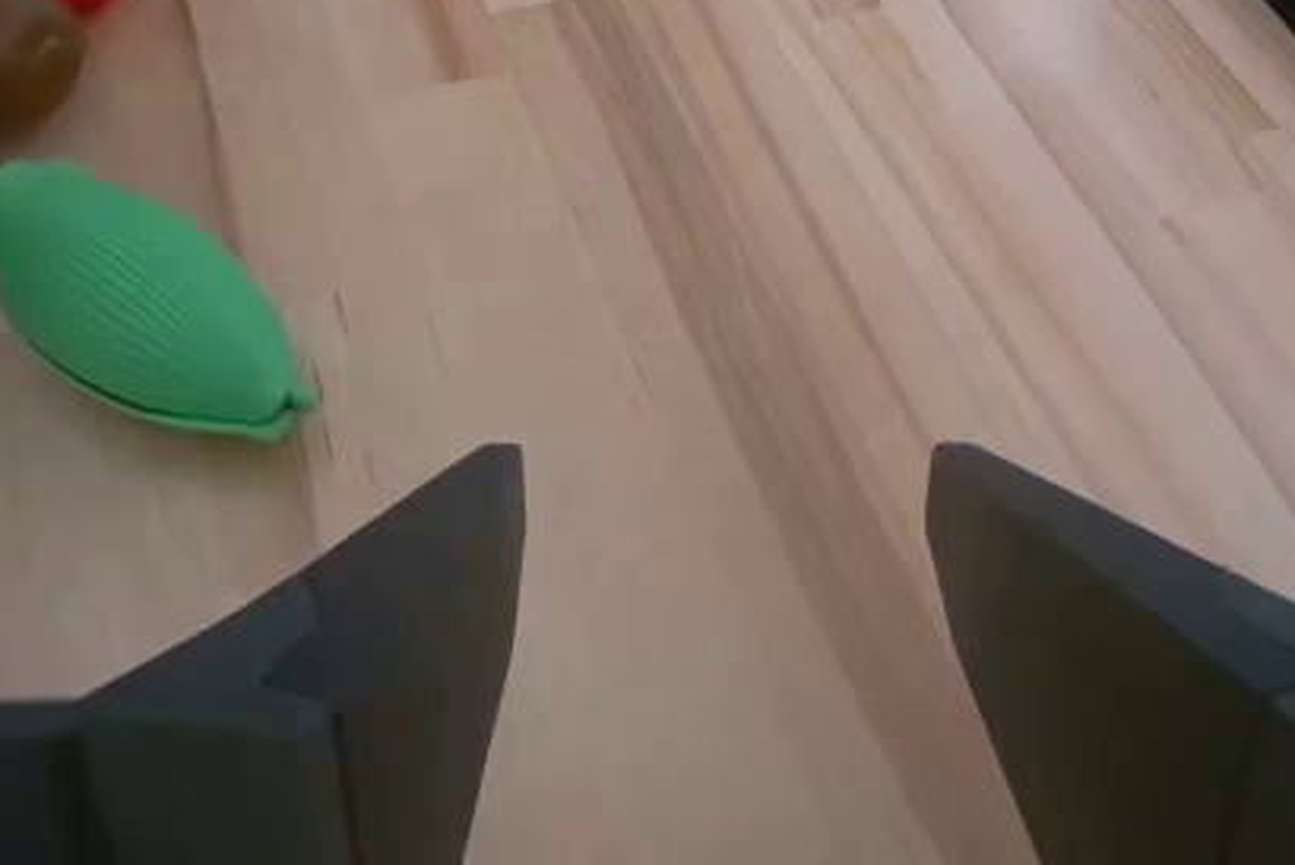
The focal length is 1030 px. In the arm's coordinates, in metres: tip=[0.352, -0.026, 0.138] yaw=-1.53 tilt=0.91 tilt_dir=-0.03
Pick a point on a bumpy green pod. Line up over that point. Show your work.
Bumpy green pod: at (134, 305)
Where the gripper would land: (627, 721)
Offset right in the image ≈ -0.119 m
Offset up in the image ≈ 0.082 m
Image right, in the arm's axes = (cos(yaw), sin(yaw)) = (cos(-1.53), sin(-1.53)) = (0.041, -0.999)
Image up, in the arm's axes = (-sin(yaw), cos(yaw)) = (0.999, 0.041)
Move = offset right × image right + offset up × image up = -0.119 × (0.041, -0.999) + 0.082 × (0.999, 0.041) = (0.077, 0.122) m
Target = tip + move = (0.352, -0.026) + (0.077, 0.122) = (0.429, 0.096) m
Distance to move = √(0.077² + 0.122²) = 0.144 m
Lined up already (within 0.02 m)? 0.144 ≥ 0.02, so no
